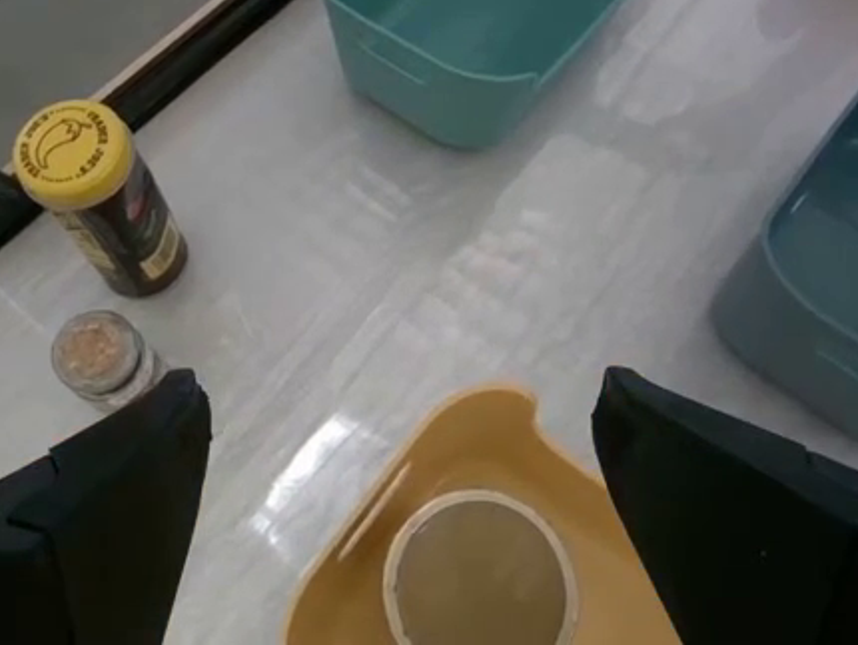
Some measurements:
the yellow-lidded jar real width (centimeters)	4.6
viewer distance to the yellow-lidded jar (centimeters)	26.9
